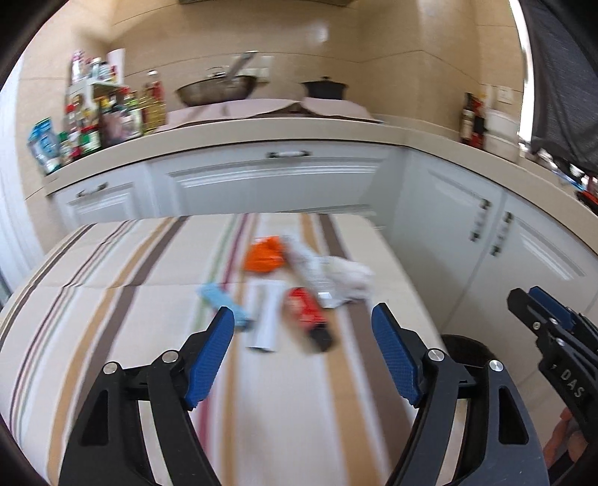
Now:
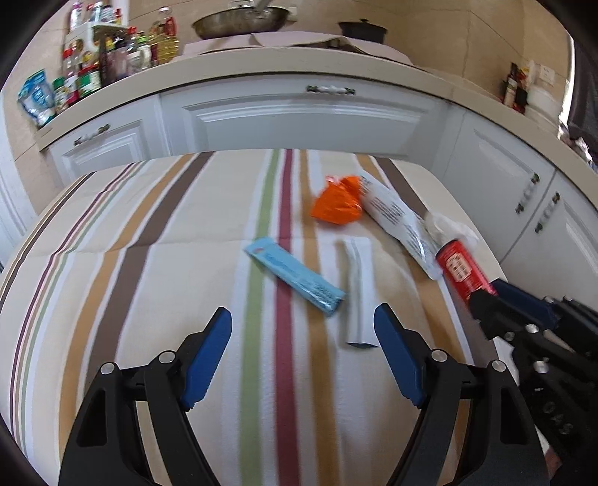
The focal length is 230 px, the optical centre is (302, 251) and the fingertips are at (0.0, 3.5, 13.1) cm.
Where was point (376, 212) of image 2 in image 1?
[293, 261]
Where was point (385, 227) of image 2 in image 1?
[298, 271]
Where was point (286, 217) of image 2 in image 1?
[229, 268]
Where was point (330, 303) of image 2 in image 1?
[241, 323]
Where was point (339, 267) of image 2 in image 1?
[255, 301]
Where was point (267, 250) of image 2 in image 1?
[211, 291]
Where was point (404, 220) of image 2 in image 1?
[309, 266]
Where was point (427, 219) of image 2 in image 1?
[331, 263]
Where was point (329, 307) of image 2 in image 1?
[240, 325]
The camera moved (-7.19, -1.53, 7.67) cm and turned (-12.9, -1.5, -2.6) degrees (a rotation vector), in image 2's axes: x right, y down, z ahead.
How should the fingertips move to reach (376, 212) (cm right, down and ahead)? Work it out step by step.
Same point in image 1: (293, 261)
Lens distortion: small
With the camera's turn undone = (293, 261) rotated by (12.9, 1.5, 2.6) degrees = (300, 208)
Disparity in x = 300 - 376 = -76 px
Pixels from centre = 300 - 302 = -2 px
Depth = (focal length * move right - pixels from centre * move ahead) / disparity = (230 * (-7.19) - (-2) * 7.67) / (-76) = (-1653.7 - (-15.34)) / (-76) = -1638.36 / (-76) = 21.6 cm
Right of the camera: about 7.3 cm
Down from the camera: about -3.7 cm
Offset = (right, down, depth) - fingertips = (7.3, -3.7, 21.6) - (0.0, 3.5, 13.1) = (7.3, -7.2, 8.5) cm
Is that point where the fingertips would close? no
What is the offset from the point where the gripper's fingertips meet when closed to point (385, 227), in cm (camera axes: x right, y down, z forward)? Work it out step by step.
Same point in image 1: (298, 271)
Lens distortion: small
With the camera's turn undone = (298, 271) rotated by (12.9, 1.5, 2.6) degrees = (304, 219)
Disparity in x = 304 - 385 = -81 px
Pixels from centre = 304 - 302 = 2 px
Depth = (focal length * move right - pixels from centre * move ahead) / disparity = (230 * (-7.19) - 2 * 7.67) / (-81) = (-1653.7 - 15.34) / (-81) = -1669.04 / (-81) = 20.6 cm
Right of the camera: about 7.8 cm
Down from the camera: about -2.3 cm
Offset = (right, down, depth) - fingertips = (7.8, -2.3, 20.6) - (0.0, 3.5, 13.1) = (7.8, -5.8, 7.5) cm
Is that point where the fingertips would close? no
